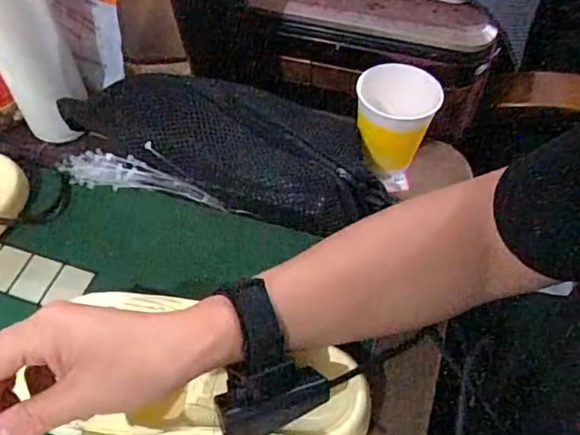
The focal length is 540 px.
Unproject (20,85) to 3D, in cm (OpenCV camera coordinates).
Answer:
(-24.2, -11.9, 48.6)

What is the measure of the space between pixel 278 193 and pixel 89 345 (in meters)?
0.198

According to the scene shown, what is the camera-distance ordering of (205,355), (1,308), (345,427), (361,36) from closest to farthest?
(205,355) → (345,427) → (1,308) → (361,36)

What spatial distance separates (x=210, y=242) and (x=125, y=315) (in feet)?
0.451

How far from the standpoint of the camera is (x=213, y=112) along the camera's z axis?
445 millimetres

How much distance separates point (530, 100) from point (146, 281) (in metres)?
0.466

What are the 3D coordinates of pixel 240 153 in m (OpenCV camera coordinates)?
(-0.040, -0.052, 0.440)

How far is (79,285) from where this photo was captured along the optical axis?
1.465 ft

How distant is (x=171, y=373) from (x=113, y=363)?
32 millimetres

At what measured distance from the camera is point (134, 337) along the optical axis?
0.982ft

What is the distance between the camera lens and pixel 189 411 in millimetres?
367

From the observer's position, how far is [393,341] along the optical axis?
1.326 feet

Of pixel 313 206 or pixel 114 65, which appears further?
pixel 114 65

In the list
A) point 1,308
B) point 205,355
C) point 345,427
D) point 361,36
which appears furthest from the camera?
point 361,36

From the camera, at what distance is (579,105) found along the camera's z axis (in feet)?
2.004

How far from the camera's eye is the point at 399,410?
390mm

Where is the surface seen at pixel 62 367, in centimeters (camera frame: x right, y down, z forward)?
(-12.2, 8.0, 29.0)

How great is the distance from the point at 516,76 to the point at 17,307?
0.560 m

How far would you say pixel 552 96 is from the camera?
2.010ft

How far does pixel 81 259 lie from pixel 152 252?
0.062 m

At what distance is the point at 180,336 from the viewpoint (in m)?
0.308

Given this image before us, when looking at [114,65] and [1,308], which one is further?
[114,65]
